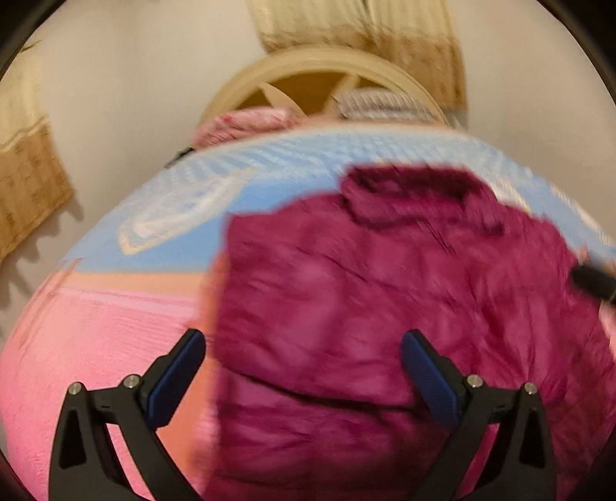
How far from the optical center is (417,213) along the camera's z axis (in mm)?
278

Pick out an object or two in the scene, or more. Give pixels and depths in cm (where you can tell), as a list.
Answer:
- magenta puffer jacket [385,308]: 16.9 cm
- bed [96,347]

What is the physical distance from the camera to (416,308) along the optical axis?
166 mm

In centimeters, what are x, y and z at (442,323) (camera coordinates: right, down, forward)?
(10.6, 4.7, 15.1)

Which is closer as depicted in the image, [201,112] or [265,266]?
[265,266]

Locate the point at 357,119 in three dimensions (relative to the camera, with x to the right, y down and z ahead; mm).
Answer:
(298, -769, 1089)

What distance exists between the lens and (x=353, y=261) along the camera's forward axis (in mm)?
216

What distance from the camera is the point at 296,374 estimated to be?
13.8cm

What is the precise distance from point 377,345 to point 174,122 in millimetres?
2026

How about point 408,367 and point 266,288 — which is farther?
point 266,288

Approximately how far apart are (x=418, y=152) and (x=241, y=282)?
24.80 inches

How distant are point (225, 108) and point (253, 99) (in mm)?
218

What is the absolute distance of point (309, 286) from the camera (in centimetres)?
19.3

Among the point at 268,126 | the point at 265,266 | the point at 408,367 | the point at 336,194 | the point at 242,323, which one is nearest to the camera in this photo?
the point at 408,367

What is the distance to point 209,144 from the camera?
3.467ft

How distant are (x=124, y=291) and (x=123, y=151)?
1.73 meters

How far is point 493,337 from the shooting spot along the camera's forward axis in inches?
5.20

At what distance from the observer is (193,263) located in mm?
304
